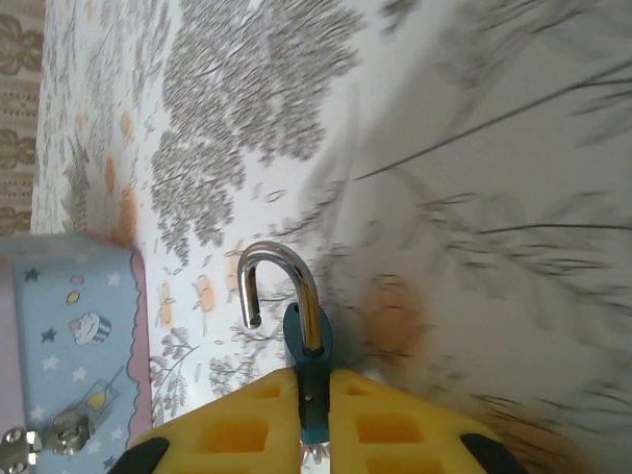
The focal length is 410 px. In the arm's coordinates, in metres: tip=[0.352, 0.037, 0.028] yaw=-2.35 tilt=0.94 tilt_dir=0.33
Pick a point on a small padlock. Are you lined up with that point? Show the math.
Small padlock: at (307, 335)
Spot straight below the gripper: (360, 372)
Offset right in the image ≈ -0.003 m
Offset up in the image ≈ 0.011 m
Image right, in the arm's axes = (cos(yaw), sin(yaw)) = (cos(-2.35), sin(-2.35)) = (-0.703, -0.711)
Image up, in the arm's axes = (-sin(yaw), cos(yaw)) = (0.711, -0.703)
Move = offset right * image right + offset up * image up = -0.003 * (-0.703, -0.711) + 0.011 * (0.711, -0.703) = (0.010, -0.006) m
New position = tip + move = (0.352, 0.037) + (0.010, -0.006) = (0.362, 0.031) m
Distance to move = sqrt(0.010^2 + (-0.006)^2) = 0.012 m
Lined up (within 0.02 m)? 0.012 < 0.02, so yes
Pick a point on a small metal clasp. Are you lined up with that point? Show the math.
Small metal clasp: at (34, 444)
Spot straight below the gripper: (360, 372)
Offset right in the image ≈ -0.154 m
Offset up in the image ≈ -0.068 m
Image right, in the arm's axes = (cos(yaw), sin(yaw)) = (cos(-2.35), sin(-2.35)) = (-0.703, -0.711)
Image up, in the arm's axes = (-sin(yaw), cos(yaw)) = (0.711, -0.703)
Move = offset right * image right + offset up * image up = -0.154 * (-0.703, -0.711) + (-0.068) * (0.711, -0.703) = (0.060, 0.157) m
New position = tip + move = (0.352, 0.037) + (0.060, 0.157) = (0.412, 0.194) m
Distance to move = sqrt(0.060^2 + 0.157^2) = 0.168 m
Lined up (within 0.02 m)? 0.168 >= 0.02, so no
